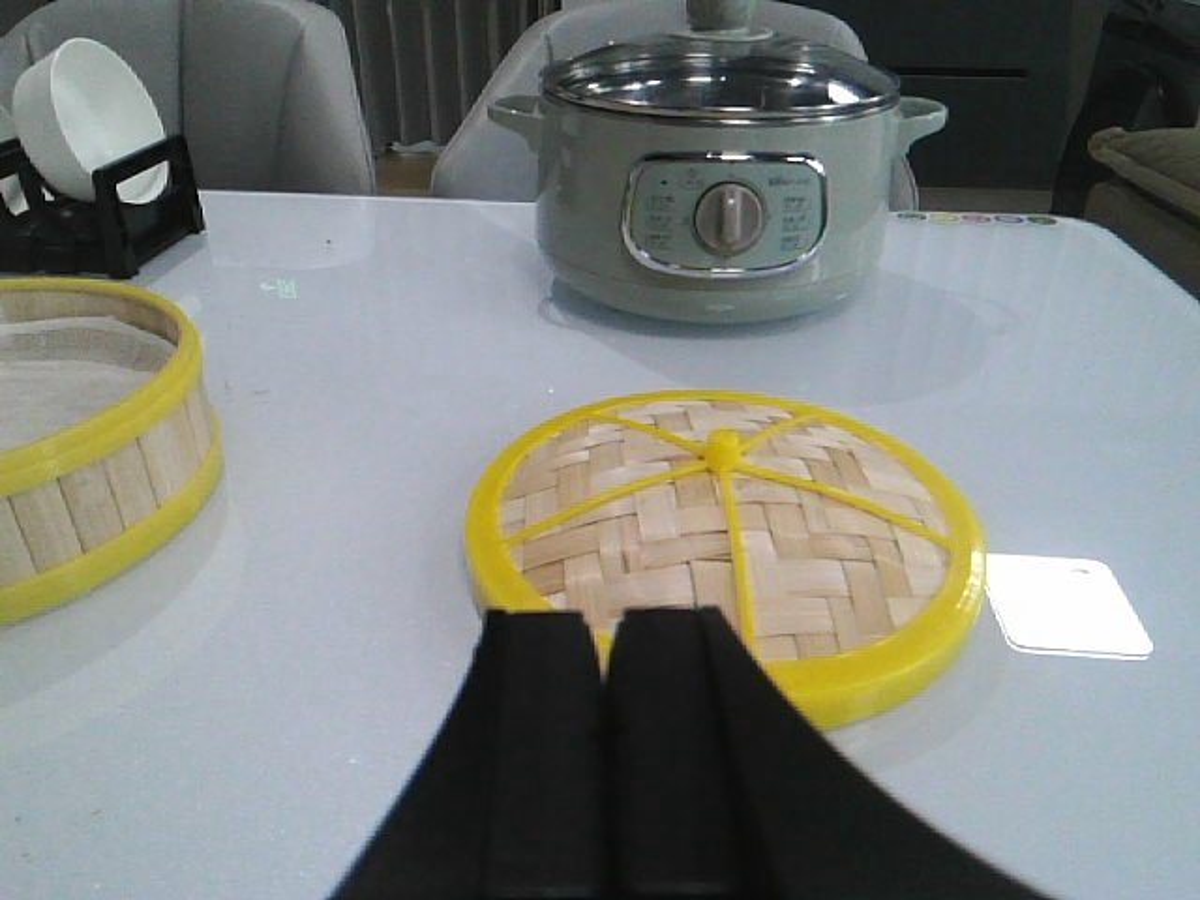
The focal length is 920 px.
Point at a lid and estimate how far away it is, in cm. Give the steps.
Position in the image: (726, 533)
Endpoints: (487, 468), (980, 614)
Apparent span = sqrt((980 - 487)^2 + (614 - 468)^2) = 514 px
Physical span ≈ 21.5 cm
Distance from the camera = focal length * physical span / apparent span = 920 * 21.5 / 514 = 38.5 cm
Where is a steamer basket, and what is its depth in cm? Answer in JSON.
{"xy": [83, 441], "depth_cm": 36.0}
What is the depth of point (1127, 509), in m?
0.436
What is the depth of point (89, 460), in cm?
36.4
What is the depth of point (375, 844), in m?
0.073
